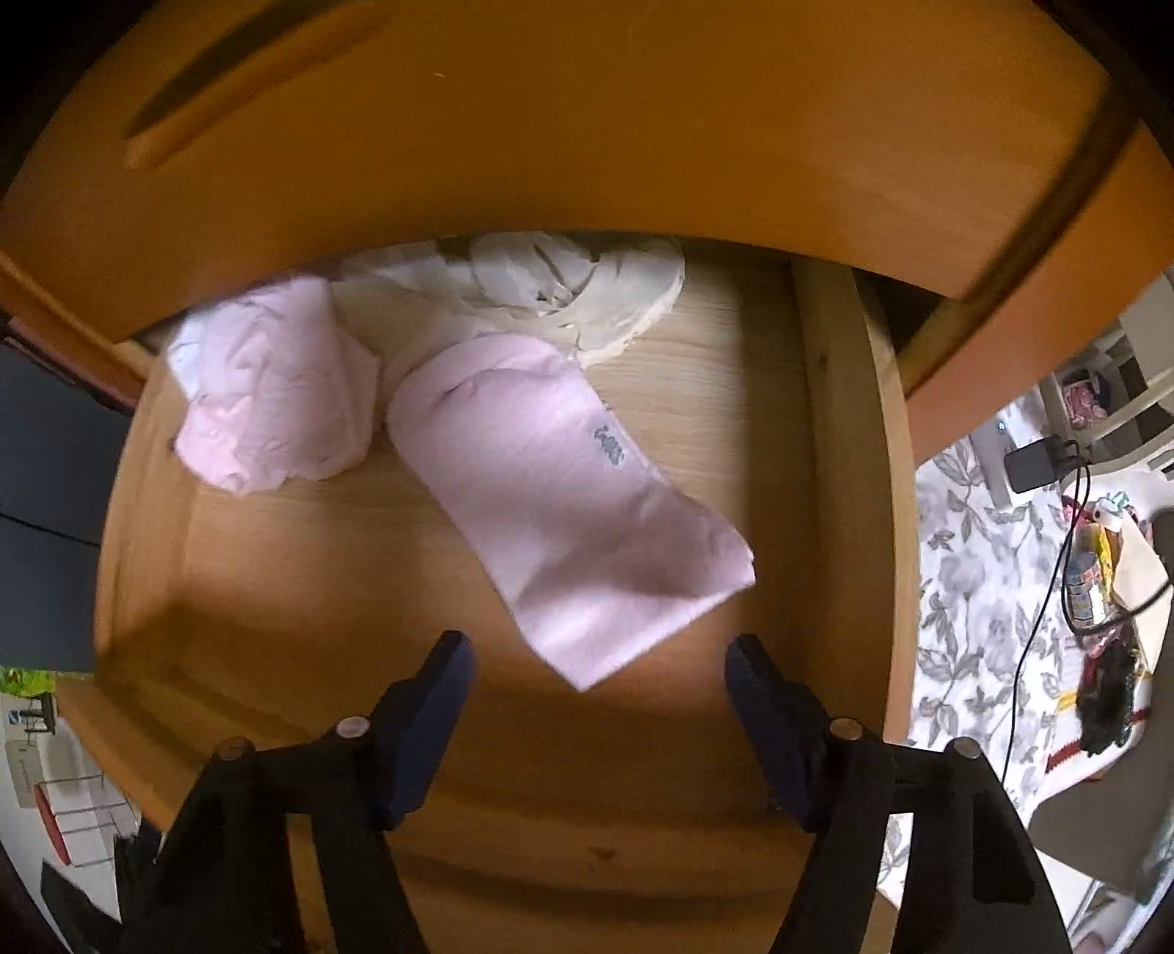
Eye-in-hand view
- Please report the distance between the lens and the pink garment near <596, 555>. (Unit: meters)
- 0.161m
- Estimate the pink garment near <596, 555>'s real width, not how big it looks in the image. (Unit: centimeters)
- 7.5cm
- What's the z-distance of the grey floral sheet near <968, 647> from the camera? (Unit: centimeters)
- 30.5cm
